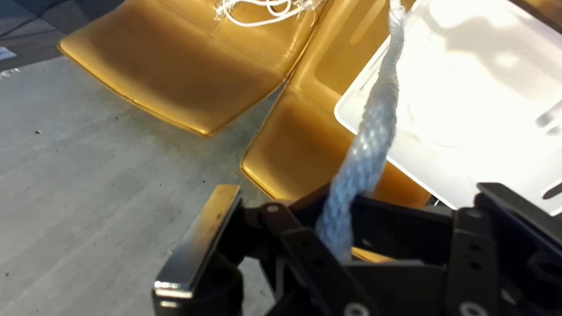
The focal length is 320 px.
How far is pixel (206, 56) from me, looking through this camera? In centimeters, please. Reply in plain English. Looking through the camera, pixel (206, 56) is about 73.1 cm away.
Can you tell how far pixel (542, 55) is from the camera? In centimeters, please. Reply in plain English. From the viewpoint of this photo, pixel (542, 55) is 55.6 cm away.
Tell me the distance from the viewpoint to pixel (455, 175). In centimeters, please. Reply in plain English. The range from the camera to pixel (455, 175) is 69.5 cm.
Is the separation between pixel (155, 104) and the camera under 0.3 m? No.
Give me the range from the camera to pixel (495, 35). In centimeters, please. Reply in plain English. In this image, the depth of pixel (495, 35) is roughly 57.2 cm.
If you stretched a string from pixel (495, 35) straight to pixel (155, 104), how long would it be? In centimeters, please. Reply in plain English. The direct distance between pixel (495, 35) and pixel (155, 104) works out to 62.8 cm.
